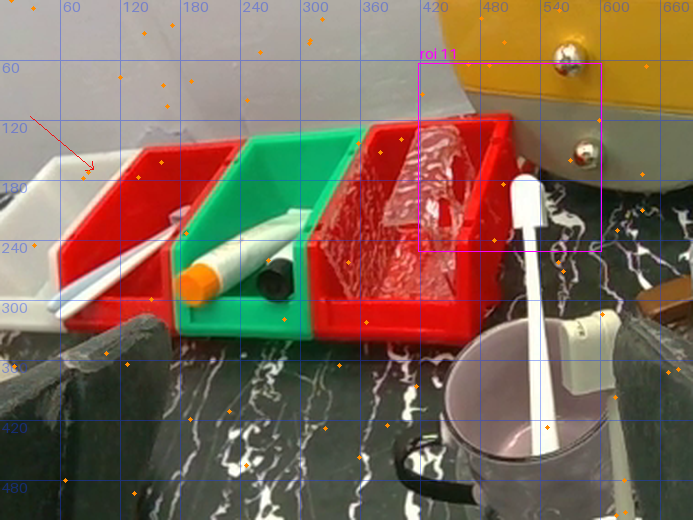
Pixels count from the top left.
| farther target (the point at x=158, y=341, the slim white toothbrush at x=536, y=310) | The slim white toothbrush at x=536, y=310. |
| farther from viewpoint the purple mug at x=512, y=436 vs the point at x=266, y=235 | The point at x=266, y=235. |
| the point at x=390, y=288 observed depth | 601 millimeters. |
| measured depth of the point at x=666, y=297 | 401 millimeters. |
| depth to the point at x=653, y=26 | 452 millimeters. |
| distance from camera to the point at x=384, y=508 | 470 millimeters. |
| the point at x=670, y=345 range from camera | 118 millimeters. |
